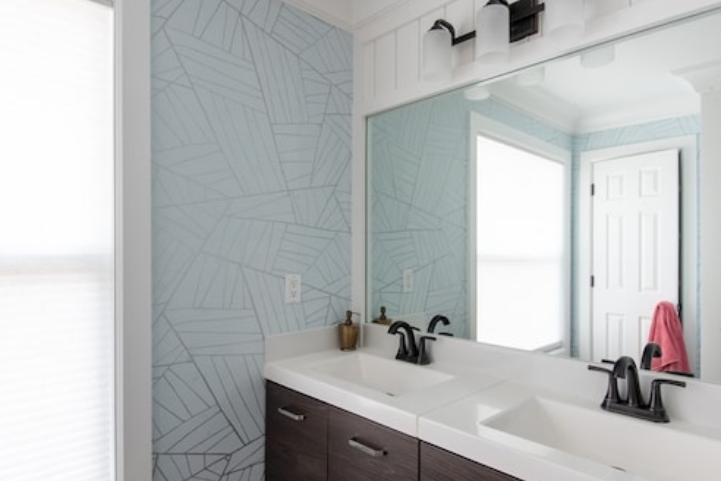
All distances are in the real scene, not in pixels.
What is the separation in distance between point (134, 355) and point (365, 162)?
121 centimetres

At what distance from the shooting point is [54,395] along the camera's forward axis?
1353mm

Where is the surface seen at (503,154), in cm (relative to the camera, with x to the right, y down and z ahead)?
(53, -32, 162)

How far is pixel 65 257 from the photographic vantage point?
4.53 ft

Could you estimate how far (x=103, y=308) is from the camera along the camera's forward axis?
145 centimetres

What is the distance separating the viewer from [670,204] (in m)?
1.17

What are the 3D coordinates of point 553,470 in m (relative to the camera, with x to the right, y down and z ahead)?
(0.40, 0.48, 0.89)

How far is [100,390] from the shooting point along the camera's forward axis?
1.43 meters

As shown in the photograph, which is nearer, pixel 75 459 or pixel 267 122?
pixel 75 459

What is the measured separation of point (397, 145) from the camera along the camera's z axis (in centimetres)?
196

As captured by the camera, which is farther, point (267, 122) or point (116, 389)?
point (267, 122)

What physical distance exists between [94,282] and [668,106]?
5.78ft

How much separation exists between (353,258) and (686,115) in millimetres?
1374

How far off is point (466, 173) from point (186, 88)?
3.51 feet

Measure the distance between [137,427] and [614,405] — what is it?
1448 mm

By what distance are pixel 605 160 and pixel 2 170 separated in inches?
68.0

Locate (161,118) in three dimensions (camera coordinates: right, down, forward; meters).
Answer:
(-0.66, -0.41, 1.56)

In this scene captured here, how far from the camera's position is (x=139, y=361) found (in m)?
1.47

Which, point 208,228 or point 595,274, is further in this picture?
point 208,228

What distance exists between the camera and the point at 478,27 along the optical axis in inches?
58.8

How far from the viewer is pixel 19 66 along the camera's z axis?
1317mm
